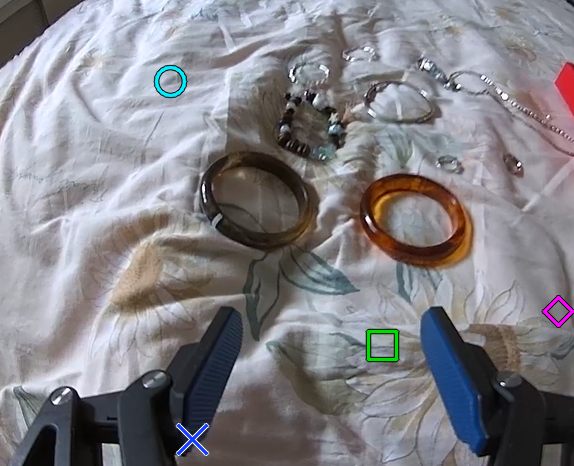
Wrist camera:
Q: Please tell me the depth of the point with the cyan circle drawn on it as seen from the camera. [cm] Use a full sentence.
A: The distance from the camera to the point with the cyan circle drawn on it is 30.7 cm.
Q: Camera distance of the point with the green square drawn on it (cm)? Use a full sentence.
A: The z-distance from the camera to the point with the green square drawn on it is 15.9 cm.
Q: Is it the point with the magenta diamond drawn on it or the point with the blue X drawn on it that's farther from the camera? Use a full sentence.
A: Of the point with the magenta diamond drawn on it and the point with the blue X drawn on it, the camera is farther from the point with the magenta diamond drawn on it.
